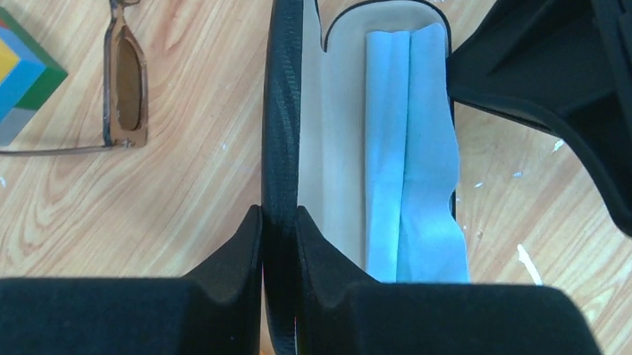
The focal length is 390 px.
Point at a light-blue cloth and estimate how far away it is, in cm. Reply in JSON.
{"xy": [415, 238], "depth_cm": 17.9}
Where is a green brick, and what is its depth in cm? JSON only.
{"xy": [49, 81], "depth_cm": 23.4}
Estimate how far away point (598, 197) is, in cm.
20.6
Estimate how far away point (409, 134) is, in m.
0.181
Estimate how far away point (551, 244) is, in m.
0.209
